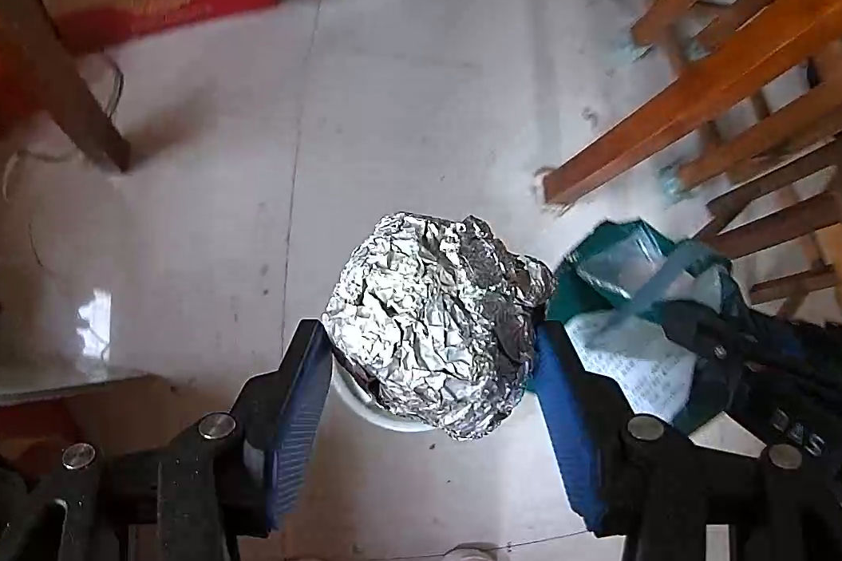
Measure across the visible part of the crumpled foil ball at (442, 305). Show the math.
Actual span ~ 5.3 cm
Opposite edges: (397, 417), (478, 218)
Span in the image = sqrt((478 - 397)**2 + (417 - 218)**2) = 215 px
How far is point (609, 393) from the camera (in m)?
0.087
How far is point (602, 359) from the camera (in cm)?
18.6
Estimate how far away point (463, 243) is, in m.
0.117
